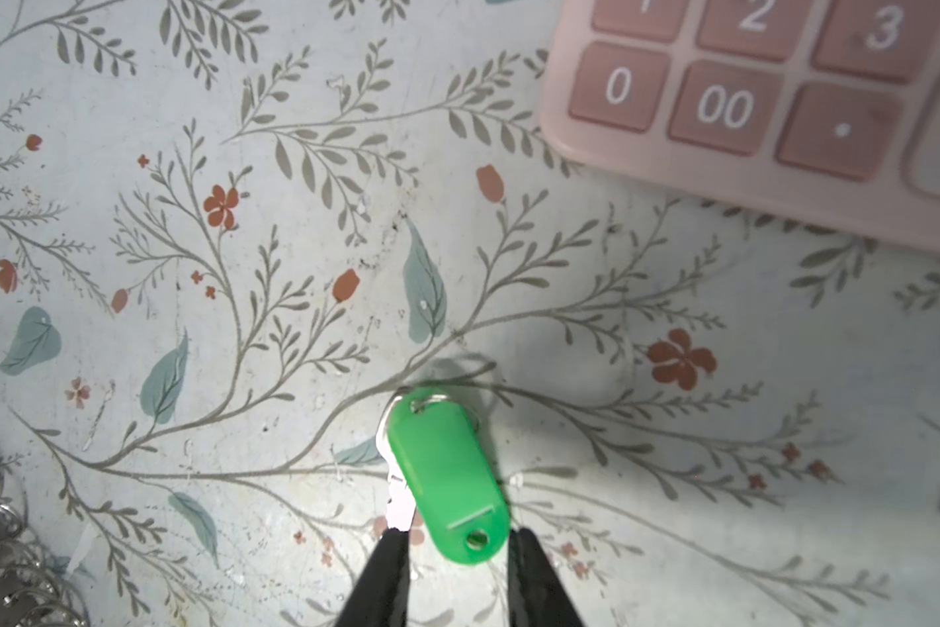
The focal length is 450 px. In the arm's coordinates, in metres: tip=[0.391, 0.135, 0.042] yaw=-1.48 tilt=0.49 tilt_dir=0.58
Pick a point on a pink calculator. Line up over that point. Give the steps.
Pink calculator: at (858, 72)
Where the gripper would land: (476, 496)
Offset right in the picture ≈ 0.077 m
Offset up in the picture ≈ 0.091 m
Picture right, in the arm's axes = (cos(yaw), sin(yaw)) = (cos(-1.48), sin(-1.48)) = (0.091, -0.996)
Picture up, in the arm's axes = (-sin(yaw), cos(yaw)) = (0.996, 0.091)
Move = offset right · picture right + offset up · picture up = 0.077 · (0.091, -0.996) + 0.091 · (0.996, 0.091) = (0.098, -0.068) m
Target = tip + move = (0.391, 0.135) + (0.098, -0.068) = (0.489, 0.067) m
Distance to move = √(0.098² + (-0.068)²) = 0.119 m
Lined up to begin with (within 0.02 m)? 0.119 ≥ 0.02, so no
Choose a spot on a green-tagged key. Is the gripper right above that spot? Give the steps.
Green-tagged key: at (426, 426)
Where the gripper would land: (476, 496)
Offset right in the picture ≈ -0.013 m
Offset up in the picture ≈ 0.018 m
Picture right, in the arm's axes = (cos(yaw), sin(yaw)) = (cos(-1.48), sin(-1.48)) = (0.091, -0.996)
Picture up, in the arm's axes = (-sin(yaw), cos(yaw)) = (0.996, 0.091)
Move = offset right · picture right + offset up · picture up = -0.013 · (0.091, -0.996) + 0.018 · (0.996, 0.091) = (0.017, 0.015) m
Target = tip + move = (0.391, 0.135) + (0.017, 0.015) = (0.408, 0.150) m
Distance to move = √(0.017² + 0.015²) = 0.023 m
Lined up (within 0.02 m)? 0.023 ≥ 0.02, so no
